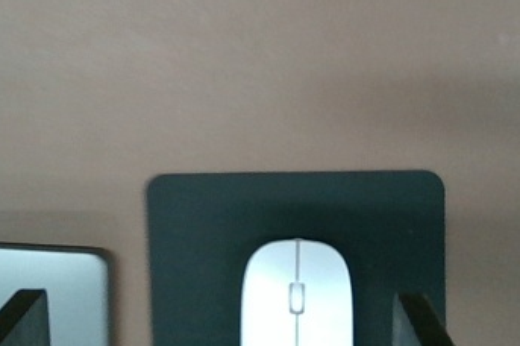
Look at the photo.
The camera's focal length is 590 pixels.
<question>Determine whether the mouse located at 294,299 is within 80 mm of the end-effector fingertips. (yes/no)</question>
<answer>No.</answer>
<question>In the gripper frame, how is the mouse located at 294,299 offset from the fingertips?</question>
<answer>29 mm right, then 54 mm down, then 138 mm forward.</answer>
